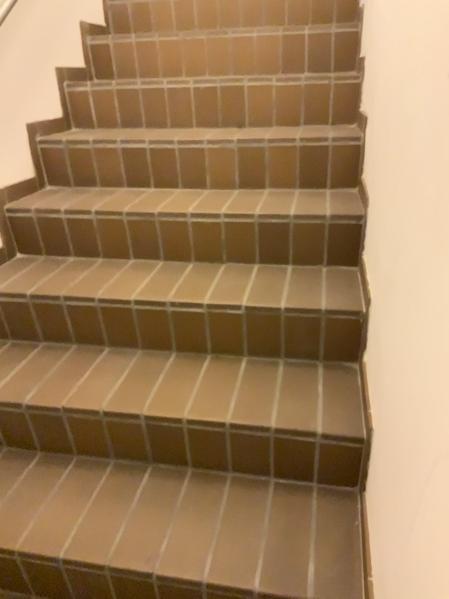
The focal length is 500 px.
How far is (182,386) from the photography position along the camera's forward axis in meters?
1.34

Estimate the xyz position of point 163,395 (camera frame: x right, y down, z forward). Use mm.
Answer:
(-154, 265, 1301)

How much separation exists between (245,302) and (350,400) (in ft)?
1.23

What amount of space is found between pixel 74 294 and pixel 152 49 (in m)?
1.30

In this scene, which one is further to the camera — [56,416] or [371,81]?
[371,81]

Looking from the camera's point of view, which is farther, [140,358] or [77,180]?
[77,180]

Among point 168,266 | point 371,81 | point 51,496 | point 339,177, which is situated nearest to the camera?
point 51,496

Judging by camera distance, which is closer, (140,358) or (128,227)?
(140,358)

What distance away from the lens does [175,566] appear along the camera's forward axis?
1.05 meters

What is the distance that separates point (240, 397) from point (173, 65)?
159 cm

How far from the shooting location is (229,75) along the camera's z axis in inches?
84.1

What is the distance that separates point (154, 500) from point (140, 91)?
5.07ft

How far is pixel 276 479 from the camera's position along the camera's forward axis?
124 centimetres

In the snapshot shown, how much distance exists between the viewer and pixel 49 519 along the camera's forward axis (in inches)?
45.9

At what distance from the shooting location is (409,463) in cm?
67

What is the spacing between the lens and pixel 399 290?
0.81 m

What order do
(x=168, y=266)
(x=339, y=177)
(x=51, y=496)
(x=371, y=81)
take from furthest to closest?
(x=339, y=177), (x=168, y=266), (x=371, y=81), (x=51, y=496)

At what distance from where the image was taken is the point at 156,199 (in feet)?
5.65

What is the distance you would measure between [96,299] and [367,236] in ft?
2.56

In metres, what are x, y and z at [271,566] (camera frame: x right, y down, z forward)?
(0.10, 0.57, 1.04)

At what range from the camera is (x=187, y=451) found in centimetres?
128

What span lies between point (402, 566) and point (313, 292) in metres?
0.82

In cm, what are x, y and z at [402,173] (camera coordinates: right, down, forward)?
(30, -20, 84)
